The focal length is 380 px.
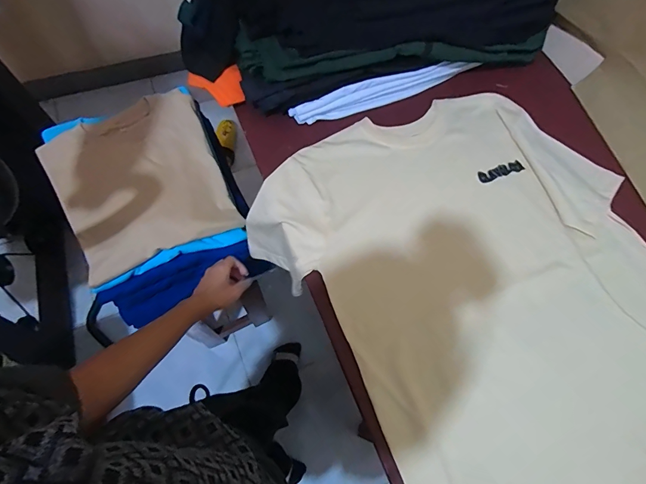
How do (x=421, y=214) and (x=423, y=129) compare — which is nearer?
(x=421, y=214)

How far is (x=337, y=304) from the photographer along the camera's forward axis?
54.2cm

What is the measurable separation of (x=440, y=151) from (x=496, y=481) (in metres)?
0.495

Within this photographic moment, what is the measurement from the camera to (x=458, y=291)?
56.0 centimetres

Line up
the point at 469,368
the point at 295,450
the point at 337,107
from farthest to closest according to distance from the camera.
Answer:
1. the point at 295,450
2. the point at 337,107
3. the point at 469,368

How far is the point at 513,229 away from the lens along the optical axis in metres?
0.598

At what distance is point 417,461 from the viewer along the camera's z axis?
46.6cm

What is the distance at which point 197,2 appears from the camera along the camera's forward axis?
637mm

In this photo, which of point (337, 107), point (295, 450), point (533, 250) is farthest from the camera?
point (295, 450)

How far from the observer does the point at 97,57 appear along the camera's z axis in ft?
5.021

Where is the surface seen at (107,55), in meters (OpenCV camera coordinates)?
(-0.877, -0.759, 1.536)

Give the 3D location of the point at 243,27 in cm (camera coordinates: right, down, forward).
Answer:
(-12.8, -34.6, 60.8)

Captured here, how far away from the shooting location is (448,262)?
1.872ft

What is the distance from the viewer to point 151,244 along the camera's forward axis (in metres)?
0.606

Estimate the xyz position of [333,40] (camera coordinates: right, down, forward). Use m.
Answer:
(0.018, -0.318, 0.595)

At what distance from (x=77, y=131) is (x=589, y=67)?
964mm

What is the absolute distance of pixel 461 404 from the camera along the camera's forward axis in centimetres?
49.7

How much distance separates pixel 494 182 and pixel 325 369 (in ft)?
2.620

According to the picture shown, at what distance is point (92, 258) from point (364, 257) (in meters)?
0.442

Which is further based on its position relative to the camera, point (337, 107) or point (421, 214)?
point (337, 107)

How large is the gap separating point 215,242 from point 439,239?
37.4 cm

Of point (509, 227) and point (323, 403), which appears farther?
point (323, 403)

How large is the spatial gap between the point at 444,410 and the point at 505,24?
2.118 ft
